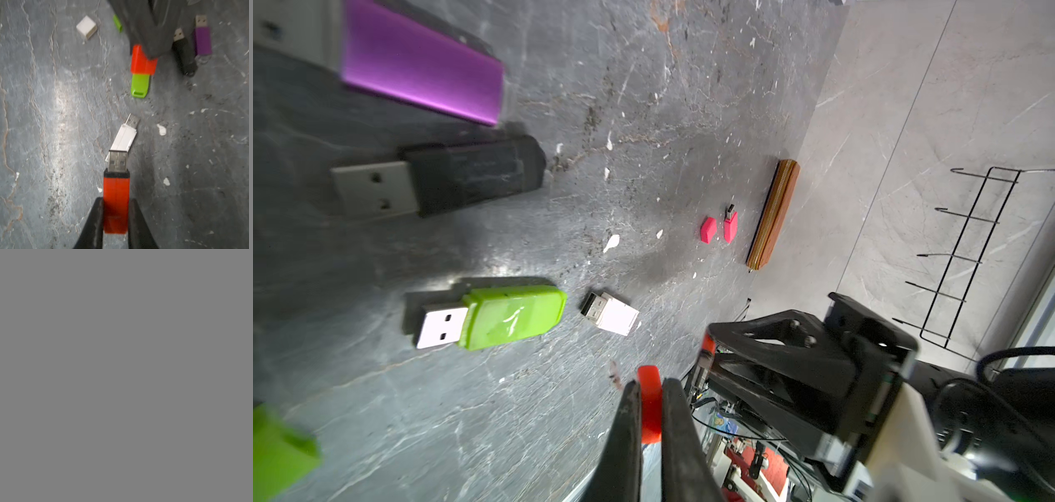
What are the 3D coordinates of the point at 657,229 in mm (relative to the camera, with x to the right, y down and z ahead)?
(3, -7, 195)

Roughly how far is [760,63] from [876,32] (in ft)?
2.02

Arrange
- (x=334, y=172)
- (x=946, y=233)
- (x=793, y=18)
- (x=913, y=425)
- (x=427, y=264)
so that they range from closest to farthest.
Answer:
(x=334, y=172) < (x=427, y=264) < (x=913, y=425) < (x=793, y=18) < (x=946, y=233)

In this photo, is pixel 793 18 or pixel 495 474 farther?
pixel 793 18

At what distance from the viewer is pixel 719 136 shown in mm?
235

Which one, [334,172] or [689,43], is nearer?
[334,172]

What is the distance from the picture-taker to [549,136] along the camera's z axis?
0.338 feet

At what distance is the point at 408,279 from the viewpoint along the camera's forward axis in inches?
3.17

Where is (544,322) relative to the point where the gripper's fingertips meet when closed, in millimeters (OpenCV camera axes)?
(-46, -17, 25)

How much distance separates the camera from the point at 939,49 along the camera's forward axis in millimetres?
581

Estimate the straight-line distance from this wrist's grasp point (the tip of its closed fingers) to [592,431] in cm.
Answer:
15.3

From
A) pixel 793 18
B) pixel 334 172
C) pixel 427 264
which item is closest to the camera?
pixel 334 172

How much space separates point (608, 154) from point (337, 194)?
0.09 metres

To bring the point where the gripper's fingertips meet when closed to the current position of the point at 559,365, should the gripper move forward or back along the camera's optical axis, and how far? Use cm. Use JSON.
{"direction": "forward", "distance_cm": 5.7}

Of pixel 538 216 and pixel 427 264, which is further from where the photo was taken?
pixel 538 216

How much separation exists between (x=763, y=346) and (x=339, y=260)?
179 mm

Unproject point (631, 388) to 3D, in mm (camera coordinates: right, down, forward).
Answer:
(-6, 44, 89)

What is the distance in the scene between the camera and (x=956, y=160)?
22.65 inches

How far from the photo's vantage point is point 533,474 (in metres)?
0.17

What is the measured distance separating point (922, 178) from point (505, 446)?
32.71 inches

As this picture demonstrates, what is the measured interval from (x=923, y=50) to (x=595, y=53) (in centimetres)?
83.0

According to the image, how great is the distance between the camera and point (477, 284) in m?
0.10

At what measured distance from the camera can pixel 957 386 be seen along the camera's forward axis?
16.2 centimetres

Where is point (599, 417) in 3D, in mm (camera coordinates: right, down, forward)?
(-41, 129, 217)

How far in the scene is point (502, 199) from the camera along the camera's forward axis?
3.79 inches

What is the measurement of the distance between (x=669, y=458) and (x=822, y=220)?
2.528 feet

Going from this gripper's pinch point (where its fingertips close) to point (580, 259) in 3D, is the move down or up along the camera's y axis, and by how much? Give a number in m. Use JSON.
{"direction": "up", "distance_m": 0.042}
